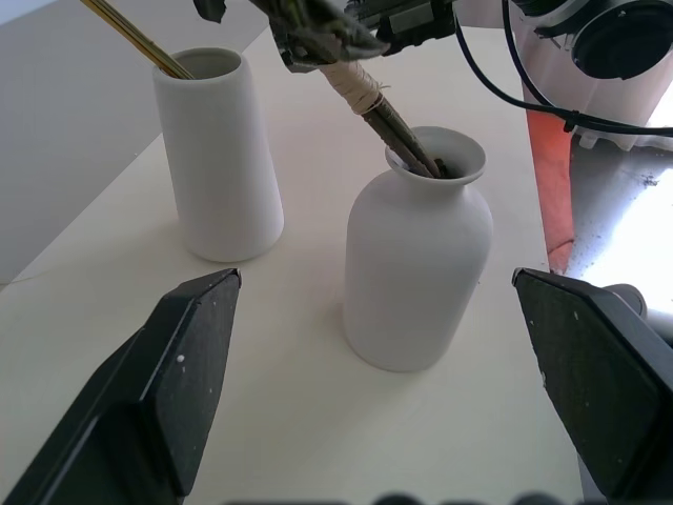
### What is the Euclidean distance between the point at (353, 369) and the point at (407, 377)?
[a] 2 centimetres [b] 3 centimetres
b

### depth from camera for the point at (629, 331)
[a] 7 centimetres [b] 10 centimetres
a

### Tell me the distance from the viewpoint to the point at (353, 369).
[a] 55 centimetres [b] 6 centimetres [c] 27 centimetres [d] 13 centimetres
c

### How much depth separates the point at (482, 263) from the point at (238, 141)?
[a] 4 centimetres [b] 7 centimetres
b

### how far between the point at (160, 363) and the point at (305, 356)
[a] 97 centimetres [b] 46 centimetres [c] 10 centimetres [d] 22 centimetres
d

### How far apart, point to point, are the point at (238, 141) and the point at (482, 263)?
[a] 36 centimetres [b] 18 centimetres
b

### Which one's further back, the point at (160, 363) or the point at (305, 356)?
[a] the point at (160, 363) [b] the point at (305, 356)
b

